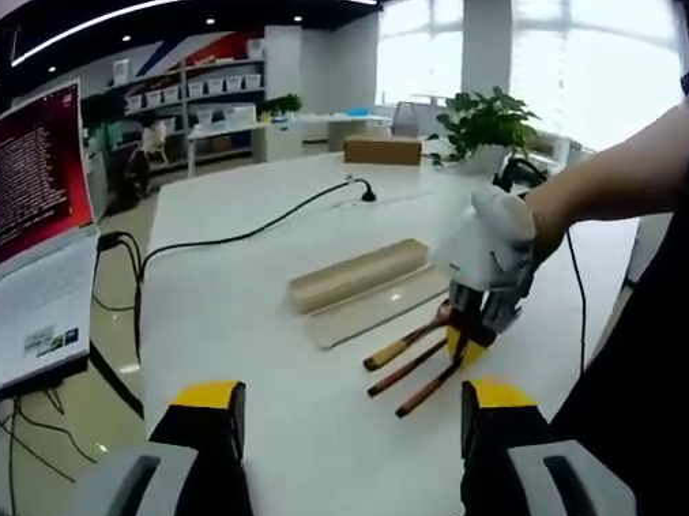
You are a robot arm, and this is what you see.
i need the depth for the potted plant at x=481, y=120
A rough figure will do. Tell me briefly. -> 89 centimetres or so.
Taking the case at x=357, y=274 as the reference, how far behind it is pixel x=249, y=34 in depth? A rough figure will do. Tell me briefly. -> 305 centimetres more distance.
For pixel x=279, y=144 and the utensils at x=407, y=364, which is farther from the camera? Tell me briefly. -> Pixel x=279, y=144, by depth.
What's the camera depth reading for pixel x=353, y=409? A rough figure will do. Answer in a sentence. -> Its depth is about 24 centimetres.
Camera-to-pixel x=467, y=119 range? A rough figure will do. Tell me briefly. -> Depth: 92 centimetres.
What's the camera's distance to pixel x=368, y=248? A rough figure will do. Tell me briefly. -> Roughly 48 centimetres.
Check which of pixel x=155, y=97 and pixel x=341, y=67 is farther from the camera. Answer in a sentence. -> It would be pixel x=341, y=67.
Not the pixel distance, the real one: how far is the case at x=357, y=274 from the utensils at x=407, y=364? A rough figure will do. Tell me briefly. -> Roughly 16 centimetres.
